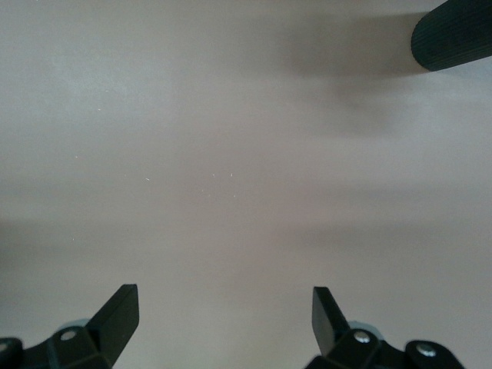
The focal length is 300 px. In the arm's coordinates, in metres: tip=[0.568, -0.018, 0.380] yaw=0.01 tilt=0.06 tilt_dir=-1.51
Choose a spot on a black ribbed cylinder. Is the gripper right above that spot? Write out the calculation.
Black ribbed cylinder: pixel (451, 36)
Where the gripper would land: (239, 182)
Error right in the image ≈ 0.288 m
Error up in the image ≈ 0.211 m
Image right, in the arm's axes = (cos(yaw), sin(yaw)) = (cos(0.01), sin(0.01)) = (1.000, 0.010)
Image up, in the arm's axes = (-sin(yaw), cos(yaw)) = (-0.010, 1.000)
Move = error right × image right + error up × image up = 0.288 × (1.000, 0.010) + 0.211 × (-0.010, 1.000) = (0.286, 0.214) m
New position = tip + move = (0.568, -0.018) + (0.286, 0.214) = (0.854, 0.196) m
Distance to move = √(0.286² + 0.214²) = 0.357 m
Lined up (within 0.02 m)? 0.357 ≥ 0.02, so no
